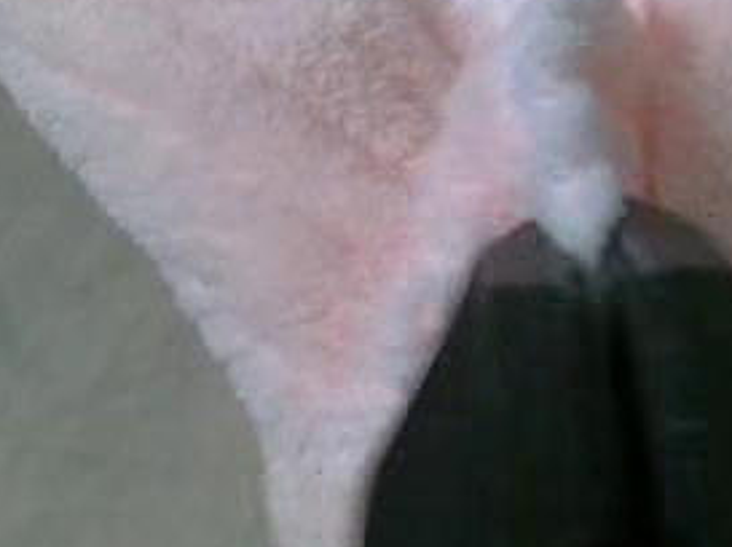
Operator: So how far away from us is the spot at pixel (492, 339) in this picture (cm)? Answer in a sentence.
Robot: The z-distance from the camera to the spot at pixel (492, 339) is 7.2 centimeters.
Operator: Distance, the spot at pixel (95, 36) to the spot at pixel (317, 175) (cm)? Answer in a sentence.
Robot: Between the spot at pixel (95, 36) and the spot at pixel (317, 175), the distance is 3.8 centimeters.
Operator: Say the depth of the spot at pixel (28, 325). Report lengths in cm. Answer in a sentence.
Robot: The estimated depth of the spot at pixel (28, 325) from the camera is 15.7 centimeters.
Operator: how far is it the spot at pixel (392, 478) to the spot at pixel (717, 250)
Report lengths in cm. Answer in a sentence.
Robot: Between the spot at pixel (392, 478) and the spot at pixel (717, 250), the distance is 3.0 centimeters.
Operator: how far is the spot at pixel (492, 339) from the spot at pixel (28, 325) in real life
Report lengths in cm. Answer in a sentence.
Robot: The vector from the spot at pixel (28, 325) to the spot at pixel (492, 339) has a length of 10.1 centimeters.
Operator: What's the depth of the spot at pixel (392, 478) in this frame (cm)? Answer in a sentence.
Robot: In camera coordinates, the spot at pixel (392, 478) has a depth of 6.7 centimeters.
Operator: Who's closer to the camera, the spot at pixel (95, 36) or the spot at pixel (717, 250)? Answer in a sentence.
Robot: From the camera's viewpoint, the closer of the spot at pixel (95, 36) and the spot at pixel (717, 250) is the spot at pixel (717, 250).
